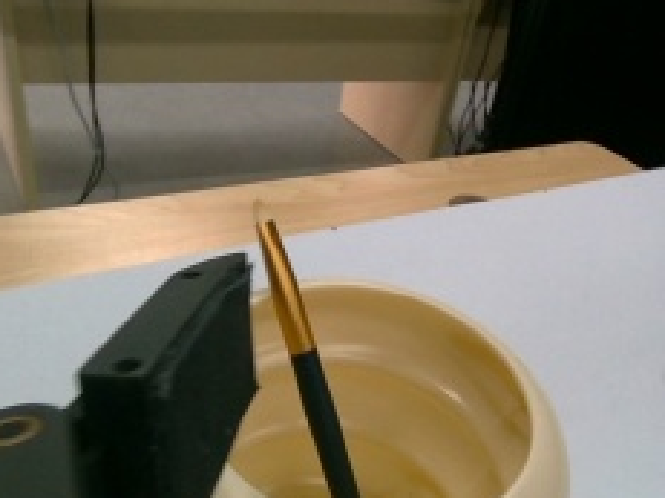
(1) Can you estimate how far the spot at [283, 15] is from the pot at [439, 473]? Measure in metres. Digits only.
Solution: 1.527
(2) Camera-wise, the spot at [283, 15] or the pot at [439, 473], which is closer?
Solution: pot at [439, 473]
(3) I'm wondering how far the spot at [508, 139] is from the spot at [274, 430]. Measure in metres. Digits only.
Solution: 1.443
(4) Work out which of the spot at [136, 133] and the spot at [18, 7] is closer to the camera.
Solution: spot at [18, 7]
